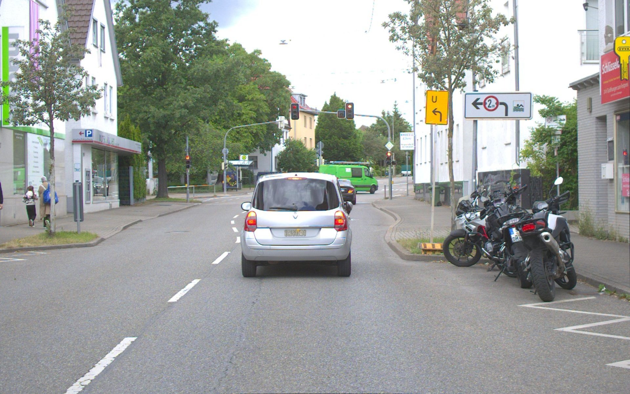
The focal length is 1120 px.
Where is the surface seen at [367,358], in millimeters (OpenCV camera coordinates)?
(455, 1385, 9456)

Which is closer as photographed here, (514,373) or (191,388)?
(191,388)

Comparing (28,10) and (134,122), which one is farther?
(134,122)

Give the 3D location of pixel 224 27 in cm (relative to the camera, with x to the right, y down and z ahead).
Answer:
(-604, -1120, 7666)

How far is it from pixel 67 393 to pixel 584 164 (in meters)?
25.1

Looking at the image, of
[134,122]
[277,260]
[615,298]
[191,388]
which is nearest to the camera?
[191,388]

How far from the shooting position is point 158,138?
2869 inches

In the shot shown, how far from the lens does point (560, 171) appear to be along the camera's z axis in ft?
102

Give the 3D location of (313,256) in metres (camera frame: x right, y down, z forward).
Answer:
(0.01, 0.90, 16.00)

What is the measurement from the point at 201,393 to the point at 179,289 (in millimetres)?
7434

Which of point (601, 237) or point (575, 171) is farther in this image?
point (575, 171)

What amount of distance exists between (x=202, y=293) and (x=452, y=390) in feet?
22.7

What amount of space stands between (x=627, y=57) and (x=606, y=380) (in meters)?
13.0

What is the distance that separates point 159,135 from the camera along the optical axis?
73.0m

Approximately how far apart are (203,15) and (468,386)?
68.5m

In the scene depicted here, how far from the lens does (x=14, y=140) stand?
35.2 meters

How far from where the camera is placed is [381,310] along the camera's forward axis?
12999mm

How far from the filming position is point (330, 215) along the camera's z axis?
1624cm

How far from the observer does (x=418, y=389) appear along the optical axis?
8183mm

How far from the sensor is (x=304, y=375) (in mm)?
8669

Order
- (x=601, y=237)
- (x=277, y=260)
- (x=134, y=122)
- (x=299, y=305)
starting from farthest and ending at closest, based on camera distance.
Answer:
(x=134, y=122)
(x=601, y=237)
(x=277, y=260)
(x=299, y=305)

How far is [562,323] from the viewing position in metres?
12.0

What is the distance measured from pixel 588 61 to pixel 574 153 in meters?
3.64
